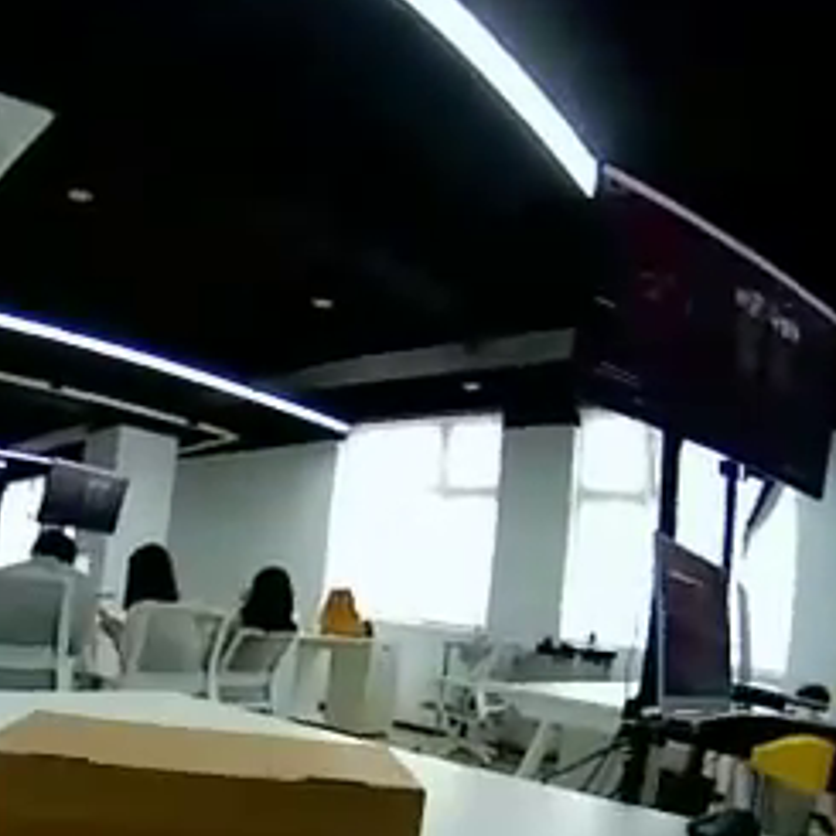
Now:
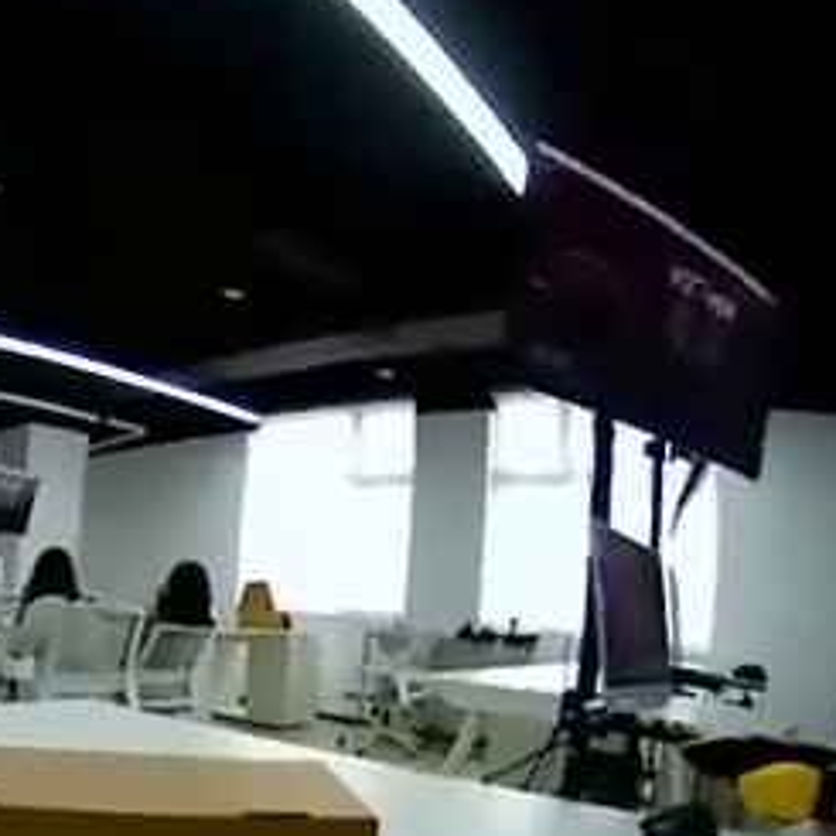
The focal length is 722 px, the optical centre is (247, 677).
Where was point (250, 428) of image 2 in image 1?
[339, 437]
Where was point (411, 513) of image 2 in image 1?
[496, 526]
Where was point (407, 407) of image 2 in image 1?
[495, 421]
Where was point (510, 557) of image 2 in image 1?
[590, 573]
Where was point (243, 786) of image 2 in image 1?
[307, 758]
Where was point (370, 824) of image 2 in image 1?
[418, 794]
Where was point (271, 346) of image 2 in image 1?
[359, 357]
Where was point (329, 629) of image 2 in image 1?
[410, 639]
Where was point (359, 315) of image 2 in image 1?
[447, 328]
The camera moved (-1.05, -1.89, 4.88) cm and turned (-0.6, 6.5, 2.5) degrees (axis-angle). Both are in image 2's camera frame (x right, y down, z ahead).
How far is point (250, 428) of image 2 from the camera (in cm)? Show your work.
Match in image 1: (339, 437)
Lens distortion: too large to triangulate
Depth ≈ 622.4 cm
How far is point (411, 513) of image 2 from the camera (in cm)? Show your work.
Match in image 1: (496, 526)
Lens distortion: too large to triangulate
Depth ≈ 541.6 cm
